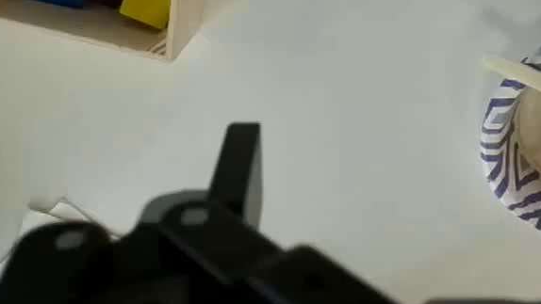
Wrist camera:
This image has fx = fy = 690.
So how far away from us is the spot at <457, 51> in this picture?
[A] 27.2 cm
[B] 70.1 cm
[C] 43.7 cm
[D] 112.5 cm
[C]
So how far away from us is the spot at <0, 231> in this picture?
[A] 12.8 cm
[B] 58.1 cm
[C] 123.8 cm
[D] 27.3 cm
[B]
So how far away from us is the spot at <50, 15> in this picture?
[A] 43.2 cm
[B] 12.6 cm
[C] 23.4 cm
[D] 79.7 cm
[A]
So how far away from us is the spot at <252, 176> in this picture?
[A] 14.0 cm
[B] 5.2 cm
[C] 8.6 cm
[A]
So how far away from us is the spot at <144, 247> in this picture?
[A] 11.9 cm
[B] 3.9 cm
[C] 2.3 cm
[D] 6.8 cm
[A]
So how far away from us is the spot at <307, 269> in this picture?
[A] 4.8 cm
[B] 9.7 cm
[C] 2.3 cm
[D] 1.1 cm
[B]
